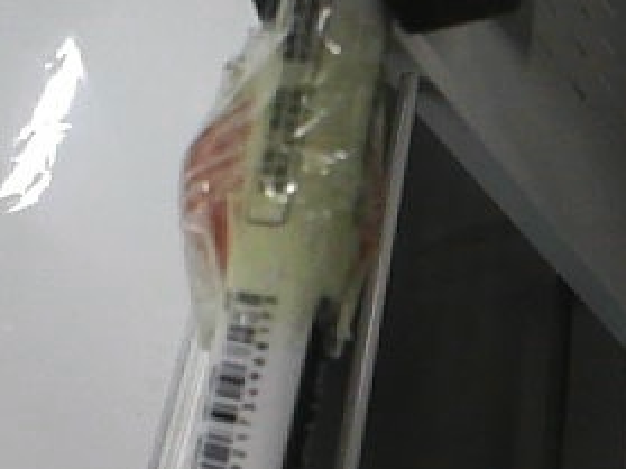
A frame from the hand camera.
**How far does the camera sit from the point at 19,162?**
It's roughly 36.0 centimetres from the lens.

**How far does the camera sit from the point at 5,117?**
It's roughly 36.7 centimetres from the lens.

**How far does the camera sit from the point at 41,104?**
It's roughly 37.6 centimetres from the lens.

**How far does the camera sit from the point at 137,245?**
It's roughly 36.2 centimetres from the lens.

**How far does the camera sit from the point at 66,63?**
It's roughly 38.9 centimetres from the lens.

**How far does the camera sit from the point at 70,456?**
It's roughly 31.6 centimetres from the lens.

